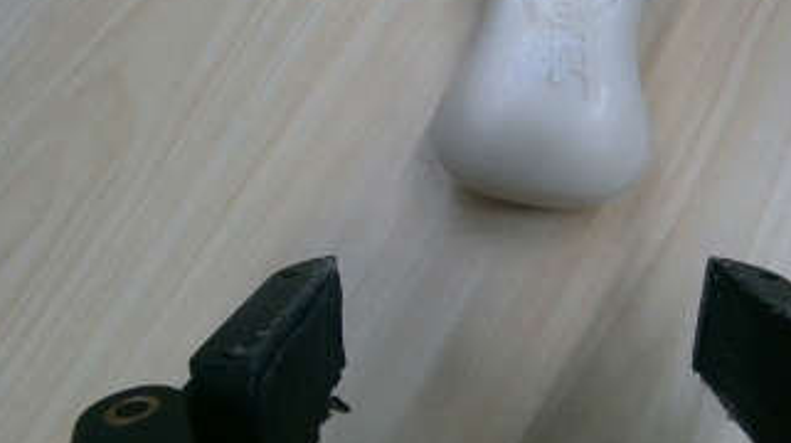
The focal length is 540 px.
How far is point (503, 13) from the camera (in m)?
0.12
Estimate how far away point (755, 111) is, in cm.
14.6
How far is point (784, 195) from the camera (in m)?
0.14
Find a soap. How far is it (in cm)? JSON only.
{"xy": [550, 84], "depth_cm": 11.9}
